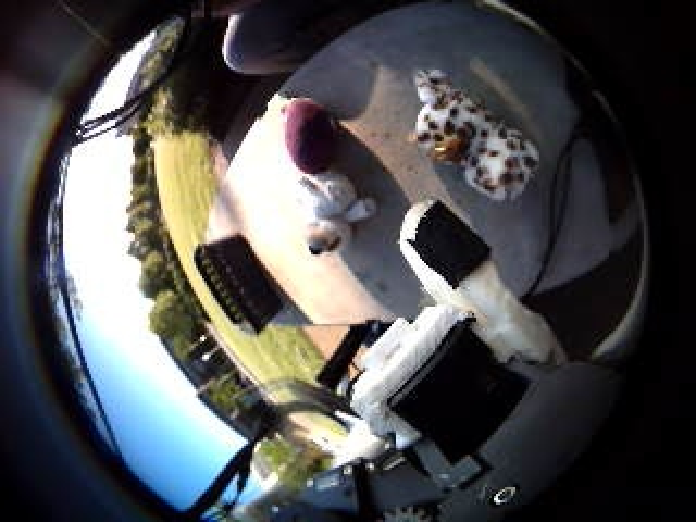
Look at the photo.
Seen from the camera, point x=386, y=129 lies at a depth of 20.1 centimeters.
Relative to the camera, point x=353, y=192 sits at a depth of 24.5 centimeters.
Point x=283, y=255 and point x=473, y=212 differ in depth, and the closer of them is point x=473, y=212.
